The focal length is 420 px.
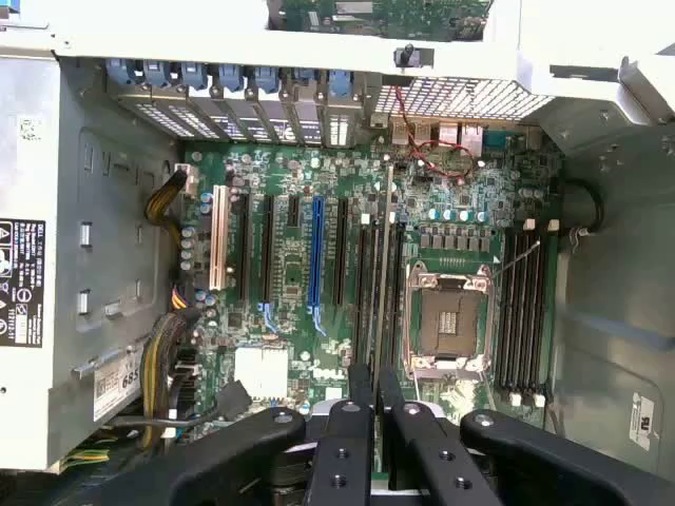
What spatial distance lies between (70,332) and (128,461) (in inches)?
5.04

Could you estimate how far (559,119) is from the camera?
275mm

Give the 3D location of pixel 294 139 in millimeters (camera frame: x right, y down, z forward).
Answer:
(-33, -94, 328)

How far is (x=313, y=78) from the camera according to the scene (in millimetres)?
232

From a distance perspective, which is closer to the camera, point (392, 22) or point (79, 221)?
point (79, 221)

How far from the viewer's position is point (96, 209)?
0.782 feet

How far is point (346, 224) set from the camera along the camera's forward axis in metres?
0.346

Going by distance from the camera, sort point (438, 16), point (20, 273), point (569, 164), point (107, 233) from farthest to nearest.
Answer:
point (569, 164)
point (438, 16)
point (107, 233)
point (20, 273)

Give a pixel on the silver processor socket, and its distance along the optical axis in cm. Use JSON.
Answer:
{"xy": [451, 317], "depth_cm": 35.4}

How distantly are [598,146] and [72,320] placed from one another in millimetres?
338

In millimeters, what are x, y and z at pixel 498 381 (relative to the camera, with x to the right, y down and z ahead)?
(139, 106, 354)

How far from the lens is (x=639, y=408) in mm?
259

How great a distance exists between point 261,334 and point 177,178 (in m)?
0.144

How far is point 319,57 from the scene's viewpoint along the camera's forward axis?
0.194 m

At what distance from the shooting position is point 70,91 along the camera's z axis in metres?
0.209

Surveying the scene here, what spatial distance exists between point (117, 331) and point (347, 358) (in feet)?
0.585

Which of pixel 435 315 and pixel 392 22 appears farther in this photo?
pixel 435 315

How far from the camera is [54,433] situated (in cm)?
21.6
